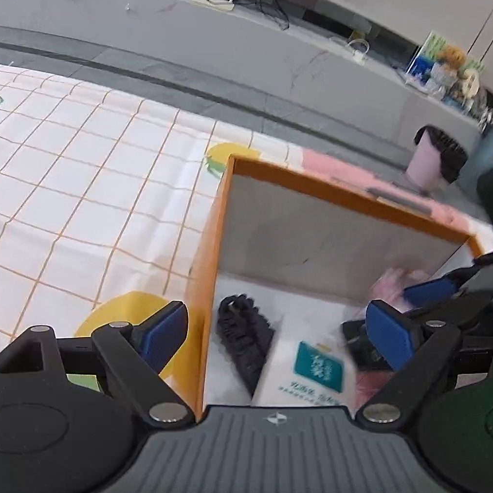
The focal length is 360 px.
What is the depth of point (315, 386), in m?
0.209
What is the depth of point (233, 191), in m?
0.241
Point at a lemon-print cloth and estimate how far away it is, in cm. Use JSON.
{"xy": [32, 187], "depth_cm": 26.7}
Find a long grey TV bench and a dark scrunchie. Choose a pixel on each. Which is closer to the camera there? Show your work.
Long grey TV bench: pixel (176, 23), depth ≈ 131.2 cm
Dark scrunchie: pixel (246, 337), depth ≈ 23.9 cm
Comparison: 23.9 < 131.2
Closer to the camera: dark scrunchie
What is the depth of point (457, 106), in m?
1.615
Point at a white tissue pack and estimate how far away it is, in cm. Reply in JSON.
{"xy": [314, 371], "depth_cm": 21.6}
